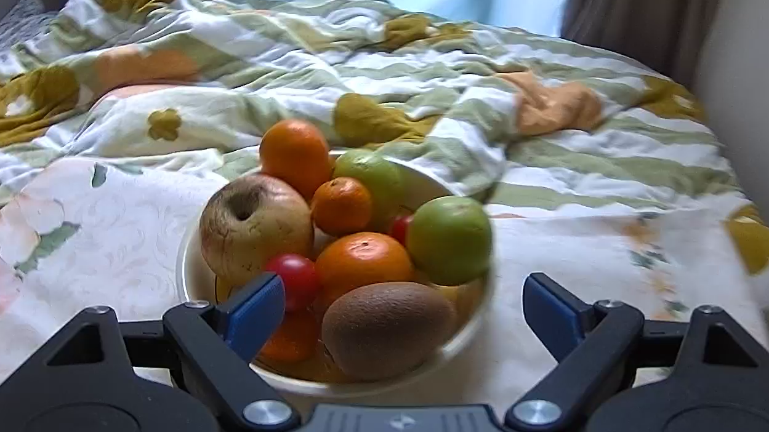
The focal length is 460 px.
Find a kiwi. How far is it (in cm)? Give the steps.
Location: (387, 328)
Endpoints: (327, 352), (453, 304)
Size in the image = sqrt((453 - 327)^2 + (352 - 304)^2) = 135 px
True size: about 6.2 cm
Depth = focal length * true size / size in the image = 460 * 6.2 / 135 = 21.1 cm
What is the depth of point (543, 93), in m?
0.861
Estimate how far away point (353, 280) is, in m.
0.236
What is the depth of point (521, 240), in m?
0.338
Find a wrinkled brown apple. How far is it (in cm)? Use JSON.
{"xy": [255, 226], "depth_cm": 24.0}
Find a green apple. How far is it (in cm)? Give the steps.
Location: (449, 238)
Endpoints: (448, 196), (448, 285)
Size in the image = 285 - 196 = 89 px
True size: about 5.1 cm
Depth = focal length * true size / size in the image = 460 * 5.1 / 89 = 26.4 cm
